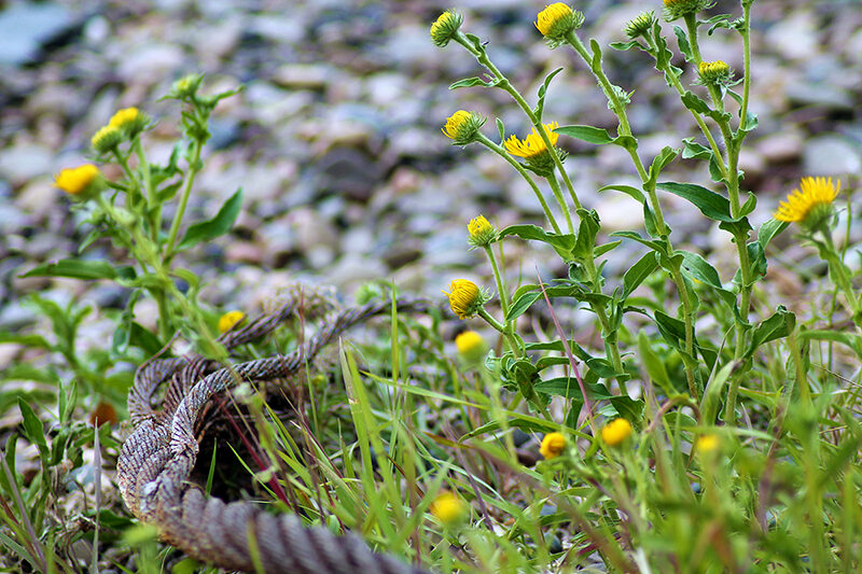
Checking the yellow flower @ (809,203) against the green stem @ (525,107), the one with less depth is the yellow flower.
As far as I can tell, the surface at (607,297) is 22 inches from the camera.
As the crow flies, the yellow flower @ (809,203) to the green stem @ (525,107) is 6 inches.
